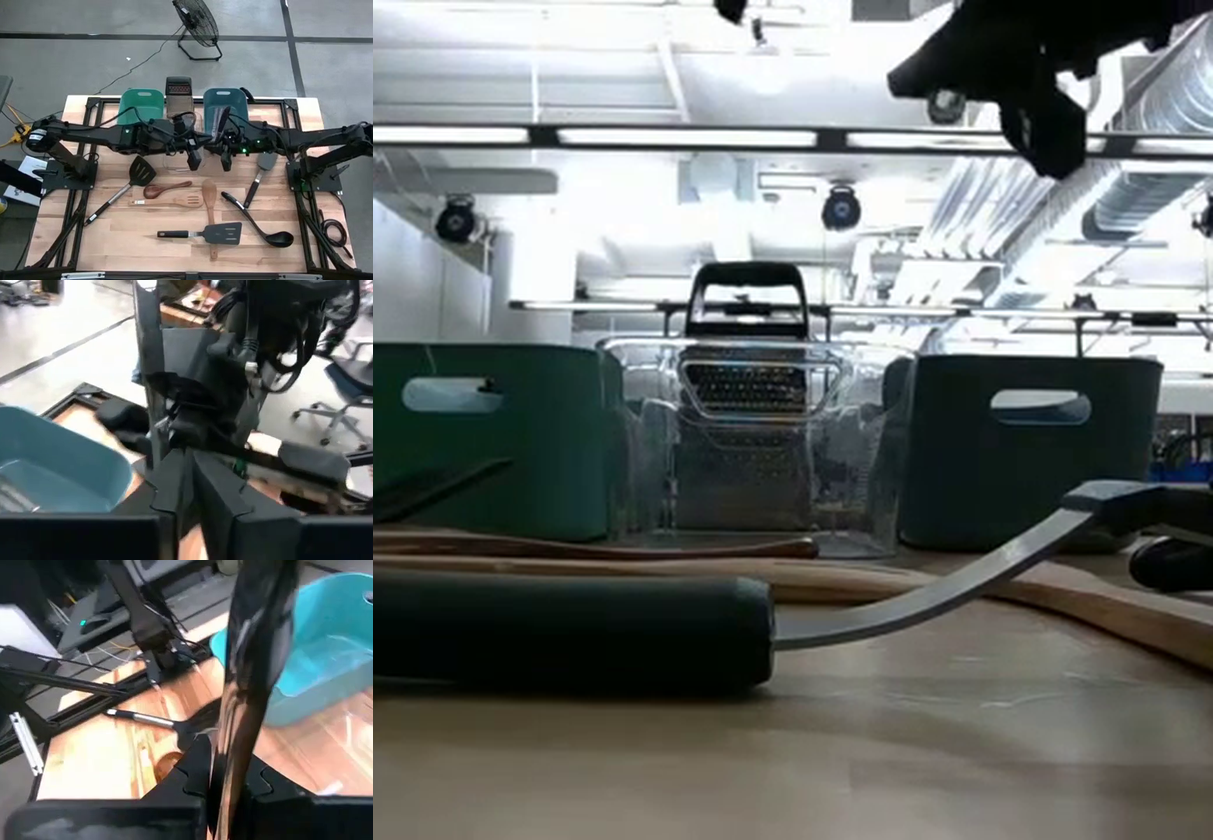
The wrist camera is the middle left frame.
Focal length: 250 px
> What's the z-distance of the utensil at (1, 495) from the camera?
Close to 39.6 cm.
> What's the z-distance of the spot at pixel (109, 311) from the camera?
Close to 373.3 cm.
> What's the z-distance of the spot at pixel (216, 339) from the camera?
Close to 15.3 cm.
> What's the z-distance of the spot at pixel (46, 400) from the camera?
Close to 189.0 cm.
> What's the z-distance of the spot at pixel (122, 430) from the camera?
Close to 20.8 cm.
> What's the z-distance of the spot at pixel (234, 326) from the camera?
Close to 18.5 cm.
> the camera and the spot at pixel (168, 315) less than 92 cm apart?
No.
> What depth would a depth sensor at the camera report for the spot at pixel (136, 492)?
6.7 cm, roughly.
